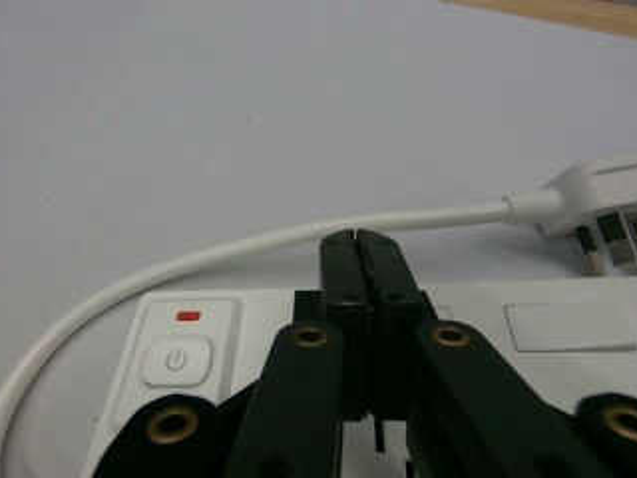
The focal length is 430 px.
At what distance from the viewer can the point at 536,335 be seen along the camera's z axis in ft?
0.36

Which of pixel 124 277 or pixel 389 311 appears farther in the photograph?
pixel 124 277

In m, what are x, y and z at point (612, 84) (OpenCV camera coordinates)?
(0.150, -0.079, 0.220)

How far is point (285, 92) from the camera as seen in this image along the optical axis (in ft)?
0.80

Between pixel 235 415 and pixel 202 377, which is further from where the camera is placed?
pixel 202 377

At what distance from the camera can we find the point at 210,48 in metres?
0.29

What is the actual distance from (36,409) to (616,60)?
1.013ft

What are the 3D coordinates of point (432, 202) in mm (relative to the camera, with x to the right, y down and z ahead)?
(47, -15, 178)

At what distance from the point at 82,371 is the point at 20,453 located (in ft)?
0.09

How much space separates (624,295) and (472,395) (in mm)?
89

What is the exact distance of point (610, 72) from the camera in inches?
8.93

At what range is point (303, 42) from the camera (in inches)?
11.02

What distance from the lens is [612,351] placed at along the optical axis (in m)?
0.11

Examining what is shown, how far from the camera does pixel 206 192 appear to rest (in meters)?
0.20

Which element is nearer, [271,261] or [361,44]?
[271,261]

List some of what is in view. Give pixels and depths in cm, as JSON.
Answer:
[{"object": "button", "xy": [176, 359], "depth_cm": 11.4}, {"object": "plug", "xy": [614, 192], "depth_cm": 13.1}]

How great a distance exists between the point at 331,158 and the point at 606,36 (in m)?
0.19

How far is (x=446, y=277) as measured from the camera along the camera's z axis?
155 millimetres
